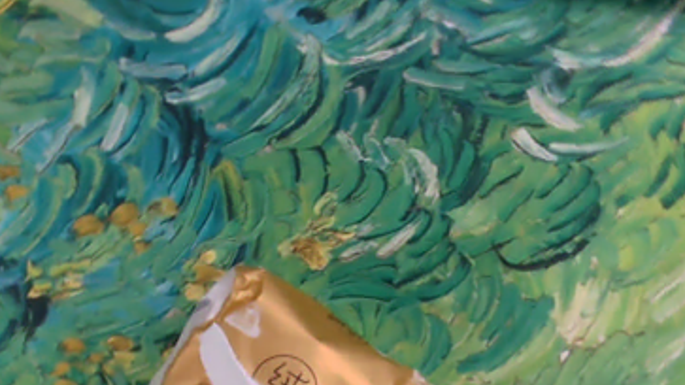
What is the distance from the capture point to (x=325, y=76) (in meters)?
0.47

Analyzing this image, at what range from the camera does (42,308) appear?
451mm

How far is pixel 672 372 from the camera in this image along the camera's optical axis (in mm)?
474

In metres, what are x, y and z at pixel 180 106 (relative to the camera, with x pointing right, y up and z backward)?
(-0.089, 0.047, -0.467)

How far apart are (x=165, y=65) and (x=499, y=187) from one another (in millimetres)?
195

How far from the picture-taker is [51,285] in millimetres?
452

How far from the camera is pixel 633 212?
0.48m

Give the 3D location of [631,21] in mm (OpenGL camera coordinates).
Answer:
(160, 94, -490)

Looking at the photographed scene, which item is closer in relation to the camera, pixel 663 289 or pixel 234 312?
pixel 234 312

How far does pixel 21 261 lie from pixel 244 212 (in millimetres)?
122

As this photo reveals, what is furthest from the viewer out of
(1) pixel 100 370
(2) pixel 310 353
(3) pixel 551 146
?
(3) pixel 551 146

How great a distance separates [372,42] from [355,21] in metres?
0.01

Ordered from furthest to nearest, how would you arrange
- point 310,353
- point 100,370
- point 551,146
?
point 551,146
point 100,370
point 310,353

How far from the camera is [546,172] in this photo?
1.570ft

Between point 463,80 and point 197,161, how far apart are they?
6.04 inches

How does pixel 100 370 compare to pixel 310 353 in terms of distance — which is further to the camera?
pixel 100 370

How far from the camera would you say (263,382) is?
0.39 meters

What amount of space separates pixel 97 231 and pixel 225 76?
109mm

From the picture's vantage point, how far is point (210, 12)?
0.47 metres

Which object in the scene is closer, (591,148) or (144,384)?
(144,384)

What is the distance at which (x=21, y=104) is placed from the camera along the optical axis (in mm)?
460

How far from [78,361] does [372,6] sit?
25.2 cm

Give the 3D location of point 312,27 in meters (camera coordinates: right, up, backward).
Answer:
(-0.017, 0.090, -0.477)
